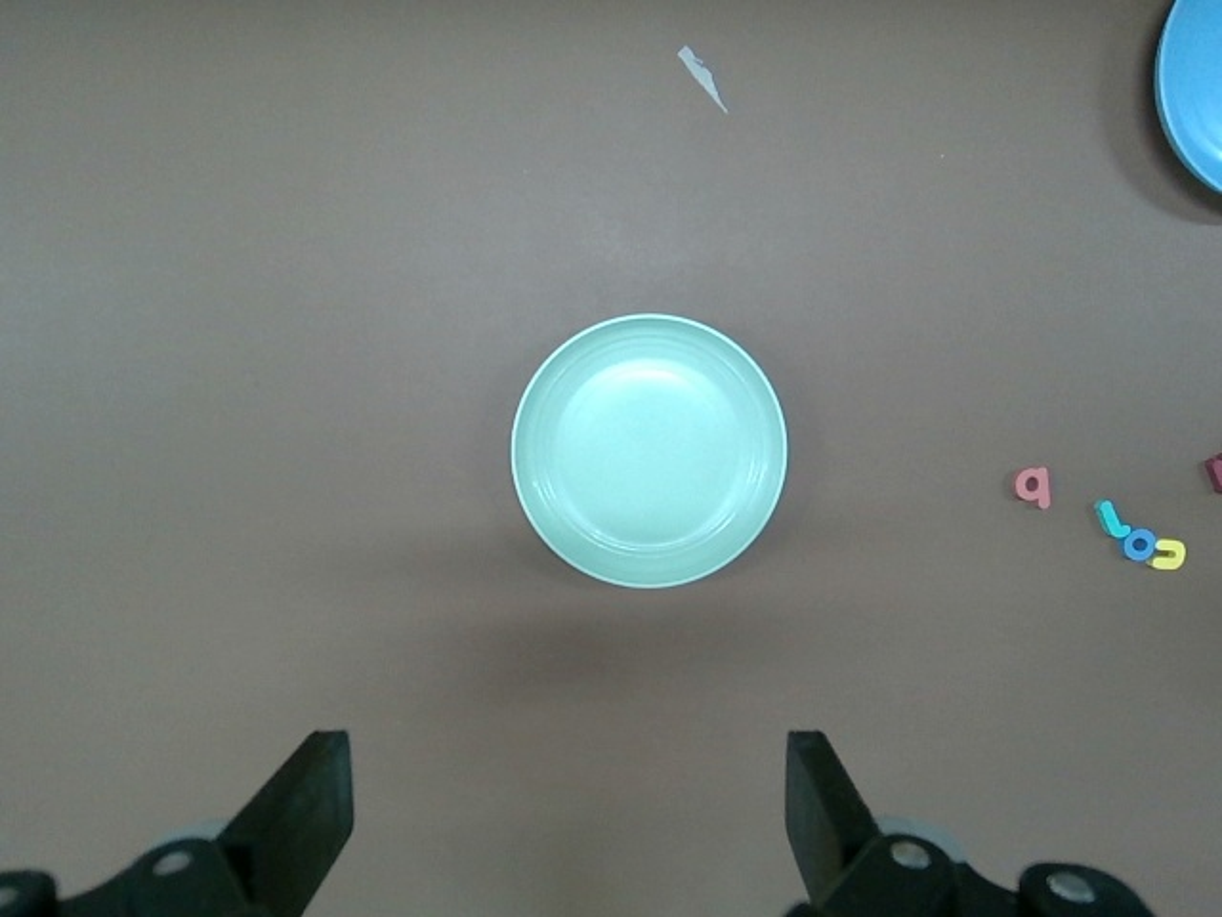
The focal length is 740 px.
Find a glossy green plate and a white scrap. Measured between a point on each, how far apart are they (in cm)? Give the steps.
Glossy green plate: at (646, 453), depth: about 54.9 cm
White scrap: at (690, 58), depth: about 52.1 cm
Gap across the image: about 28.1 cm
Depth gap = 54.9 - 52.1 = 2.8 cm
Total distance = sqrt(gap across the image^2 + depth gap^2) = sqrt(28.1^2 + 2.8^2) = 28.2 cm
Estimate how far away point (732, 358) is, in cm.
52.8
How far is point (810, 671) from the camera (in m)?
0.575
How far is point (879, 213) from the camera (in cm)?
53.5
